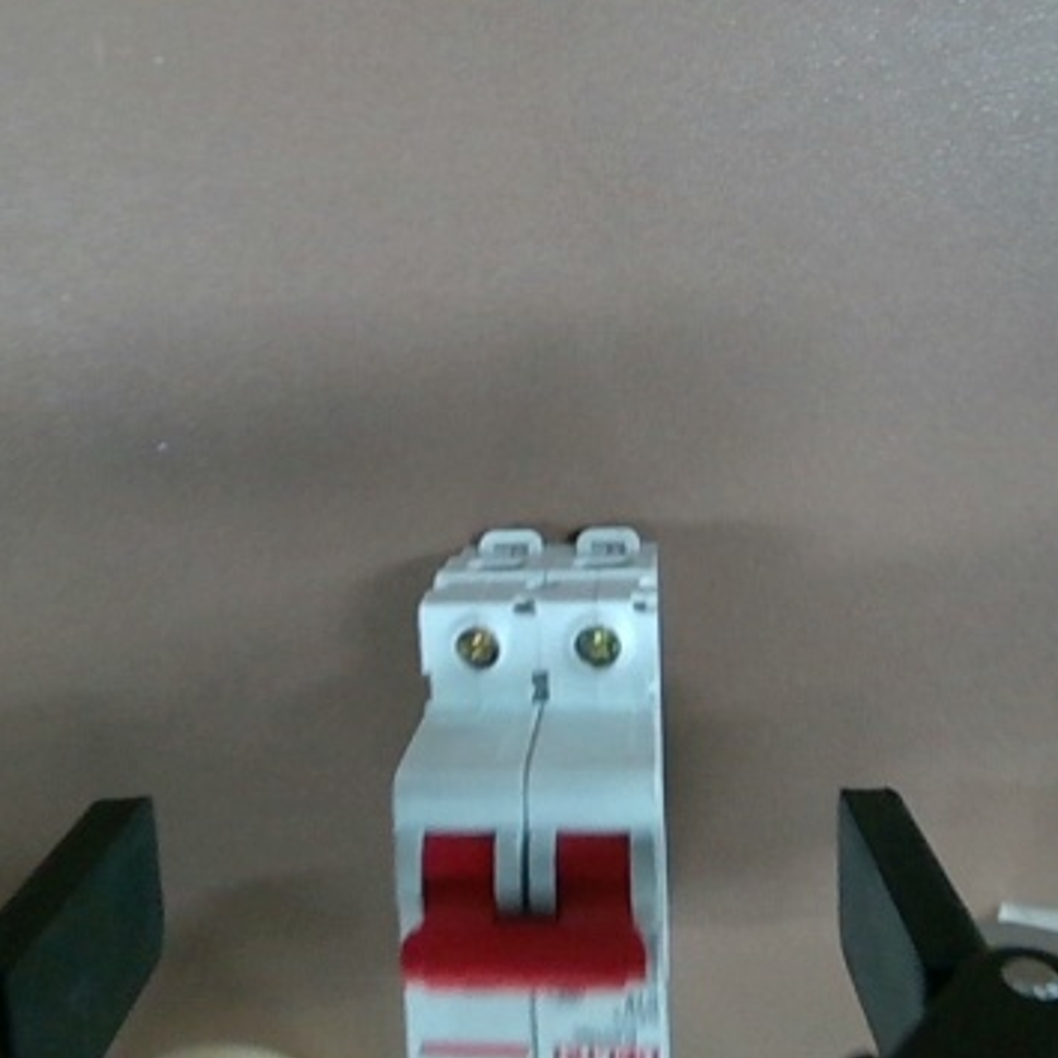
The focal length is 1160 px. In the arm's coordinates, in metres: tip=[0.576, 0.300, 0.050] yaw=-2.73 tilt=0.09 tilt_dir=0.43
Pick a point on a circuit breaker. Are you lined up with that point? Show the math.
Circuit breaker: pixel (536, 811)
Spot straight below the gripper: (498, 814)
Offset right in the image ≈ 0.007 m
Offset up in the image ≈ 0.006 m
Image right, in the arm's axes = (cos(yaw), sin(yaw)) = (cos(-2.73), sin(-2.73)) = (-0.916, -0.400)
Image up, in the arm's axes = (-sin(yaw), cos(yaw)) = (0.400, -0.916)
Move = offset right × image right + offset up × image up = 0.007 × (-0.916, -0.400) + 0.006 × (0.400, -0.916) = (-0.004, -0.008) m
New position = tip + move = (0.576, 0.300) + (-0.004, -0.008) = (0.572, 0.292) m
Distance to move = √((-0.004)² + (-0.008)²) = 0.009 m
Lined up (within 0.02 m)? 0.009 < 0.02, so yes
